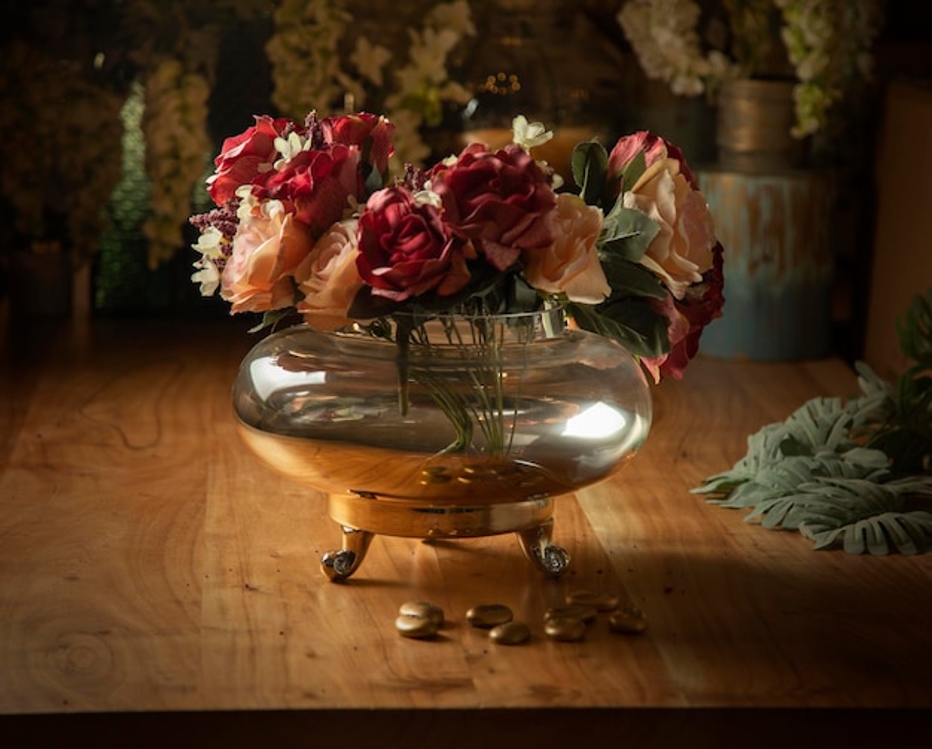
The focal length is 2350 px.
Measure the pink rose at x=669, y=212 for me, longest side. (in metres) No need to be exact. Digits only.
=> 0.1
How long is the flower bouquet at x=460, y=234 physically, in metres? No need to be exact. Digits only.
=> 0.3
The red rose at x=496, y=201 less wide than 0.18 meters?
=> yep
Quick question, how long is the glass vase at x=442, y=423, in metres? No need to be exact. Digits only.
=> 0.3
